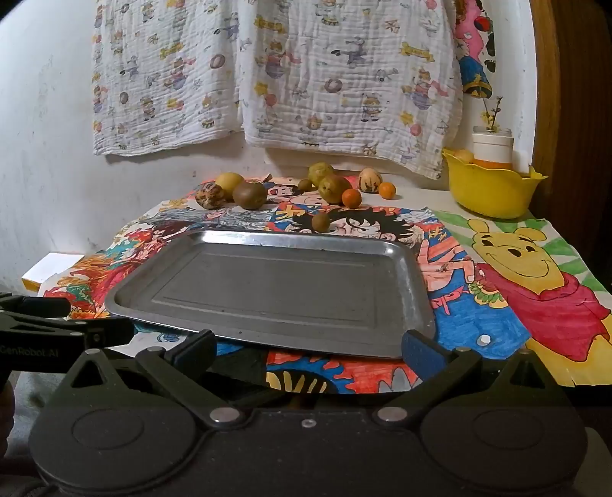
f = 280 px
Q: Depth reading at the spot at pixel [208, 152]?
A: 65.3 centimetres
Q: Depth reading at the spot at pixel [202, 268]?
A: 32.1 centimetres
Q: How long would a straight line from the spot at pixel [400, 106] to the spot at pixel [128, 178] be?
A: 75.4 centimetres
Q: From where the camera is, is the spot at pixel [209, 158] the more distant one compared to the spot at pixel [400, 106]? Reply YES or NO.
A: YES
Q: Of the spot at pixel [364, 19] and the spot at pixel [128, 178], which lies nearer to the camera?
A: The spot at pixel [364, 19]
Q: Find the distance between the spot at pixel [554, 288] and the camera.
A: 25.4 centimetres
